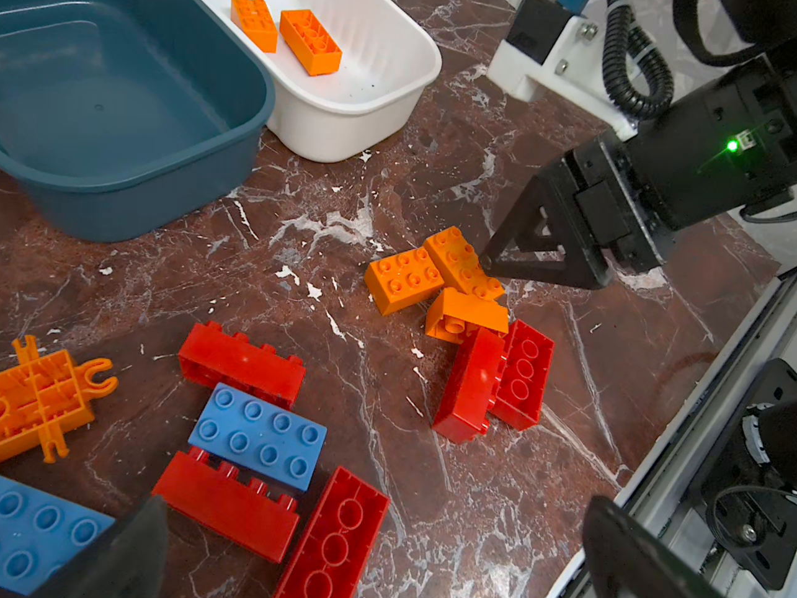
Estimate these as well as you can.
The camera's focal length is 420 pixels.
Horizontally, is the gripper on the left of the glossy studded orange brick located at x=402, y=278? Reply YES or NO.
YES
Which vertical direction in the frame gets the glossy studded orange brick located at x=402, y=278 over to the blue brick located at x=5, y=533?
down
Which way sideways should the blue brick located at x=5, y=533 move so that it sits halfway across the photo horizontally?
right
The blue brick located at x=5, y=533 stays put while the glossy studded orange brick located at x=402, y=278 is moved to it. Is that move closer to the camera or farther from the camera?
closer
